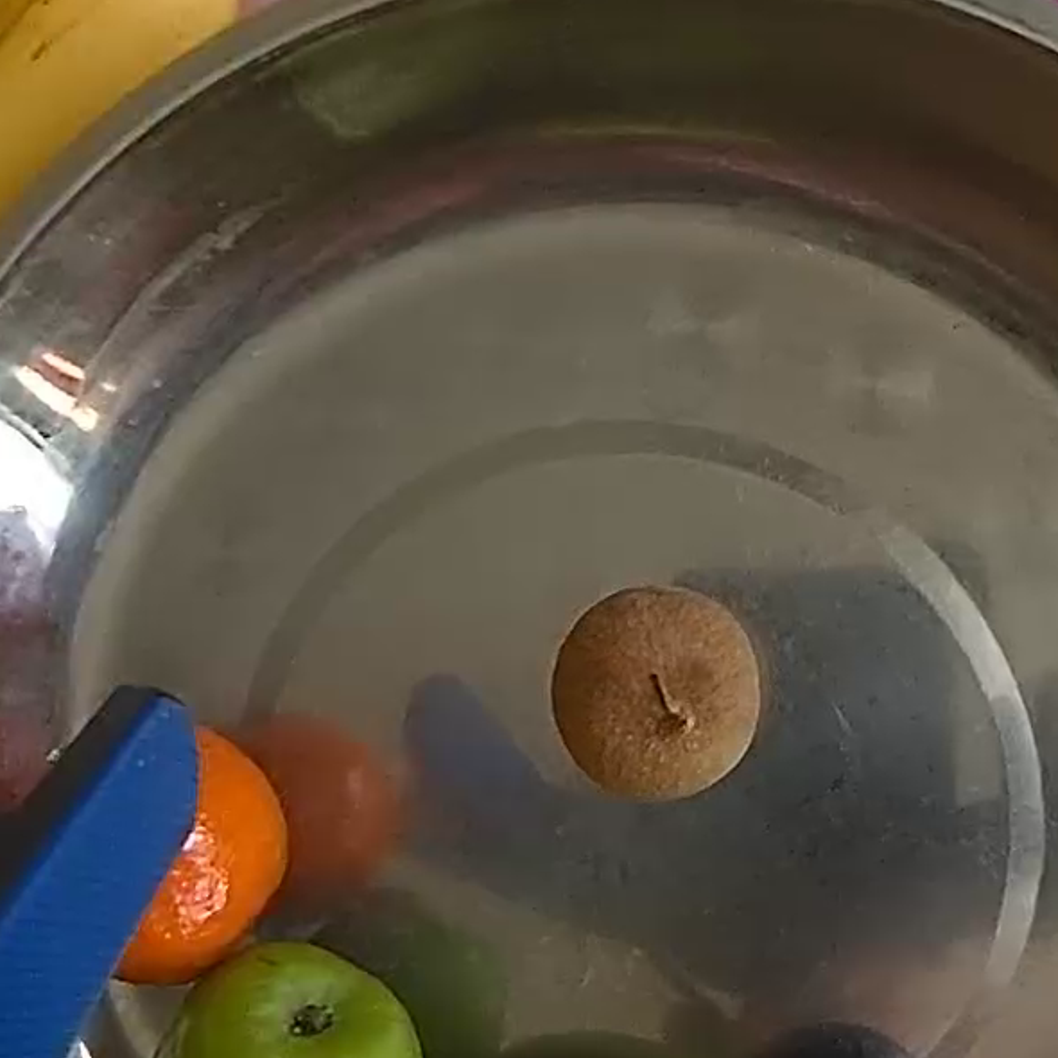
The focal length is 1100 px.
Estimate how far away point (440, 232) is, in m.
0.16
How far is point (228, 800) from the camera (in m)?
0.12
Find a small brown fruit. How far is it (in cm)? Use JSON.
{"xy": [655, 693], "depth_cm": 12.0}
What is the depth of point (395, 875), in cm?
14.1
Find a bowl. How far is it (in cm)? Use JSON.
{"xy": [445, 42], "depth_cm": 14.2}
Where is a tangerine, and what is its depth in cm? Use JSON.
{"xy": [212, 872], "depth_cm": 11.8}
